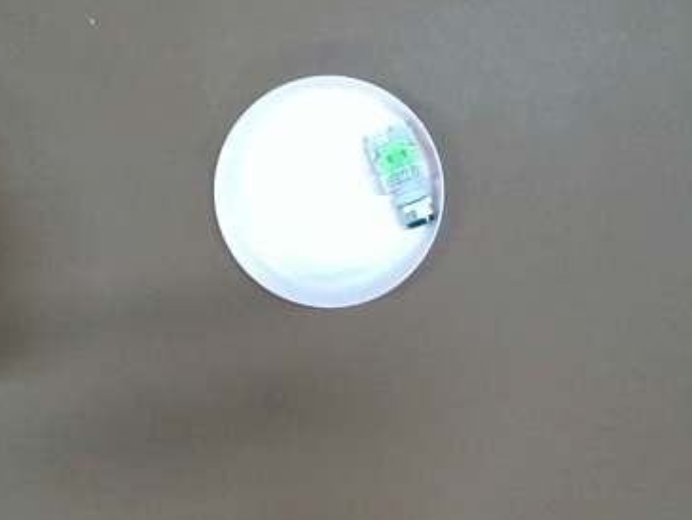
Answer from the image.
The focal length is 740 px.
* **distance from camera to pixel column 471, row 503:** 63.8 cm.
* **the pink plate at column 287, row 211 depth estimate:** 60.5 cm.
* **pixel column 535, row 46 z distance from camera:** 58.5 cm.
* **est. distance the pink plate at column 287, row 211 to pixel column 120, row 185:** 14.1 cm.
